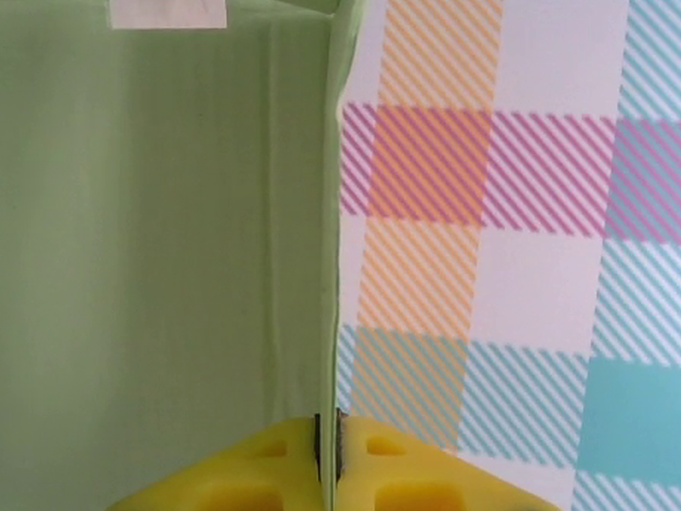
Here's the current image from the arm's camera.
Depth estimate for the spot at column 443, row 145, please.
44.6 cm.
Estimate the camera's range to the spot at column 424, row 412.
46.2 cm.
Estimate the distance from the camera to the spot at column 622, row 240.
42.9 cm.
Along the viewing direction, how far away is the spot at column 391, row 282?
45.9 cm.
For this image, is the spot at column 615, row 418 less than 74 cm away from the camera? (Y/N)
Y.
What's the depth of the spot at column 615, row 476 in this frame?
44.2 cm.
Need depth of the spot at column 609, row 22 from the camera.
42.0 cm.
